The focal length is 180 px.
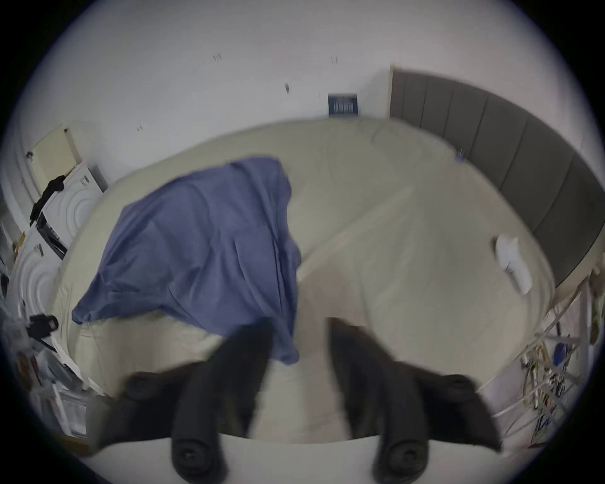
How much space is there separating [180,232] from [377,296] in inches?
15.42

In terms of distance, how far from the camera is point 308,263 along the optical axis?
0.271 metres

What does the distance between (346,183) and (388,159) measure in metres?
0.191

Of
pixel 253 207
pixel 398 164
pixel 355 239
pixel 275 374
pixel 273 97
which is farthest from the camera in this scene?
pixel 273 97

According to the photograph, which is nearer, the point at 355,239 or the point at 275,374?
the point at 275,374

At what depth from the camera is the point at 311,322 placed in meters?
0.216

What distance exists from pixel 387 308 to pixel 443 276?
0.395ft

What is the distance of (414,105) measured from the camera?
0.551m

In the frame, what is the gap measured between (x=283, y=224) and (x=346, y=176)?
205 mm

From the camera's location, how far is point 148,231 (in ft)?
1.080

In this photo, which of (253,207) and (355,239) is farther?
(253,207)

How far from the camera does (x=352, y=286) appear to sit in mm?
243

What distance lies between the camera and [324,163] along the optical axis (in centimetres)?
45.1

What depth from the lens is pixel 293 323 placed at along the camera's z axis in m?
0.213

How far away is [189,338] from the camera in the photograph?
0.202 m

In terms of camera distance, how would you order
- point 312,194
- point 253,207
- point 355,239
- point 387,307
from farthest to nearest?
point 312,194 → point 253,207 → point 355,239 → point 387,307

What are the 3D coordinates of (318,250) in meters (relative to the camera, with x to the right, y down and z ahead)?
(0.026, 0.013, 0.283)

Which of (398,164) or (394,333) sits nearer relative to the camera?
(394,333)

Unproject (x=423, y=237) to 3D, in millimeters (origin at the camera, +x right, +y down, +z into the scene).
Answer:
(218, -9, 277)

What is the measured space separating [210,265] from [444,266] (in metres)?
0.396

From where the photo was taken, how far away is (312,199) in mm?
360

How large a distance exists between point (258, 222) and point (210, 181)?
213 millimetres

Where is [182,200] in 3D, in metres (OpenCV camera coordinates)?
(-0.312, -0.109, 0.389)
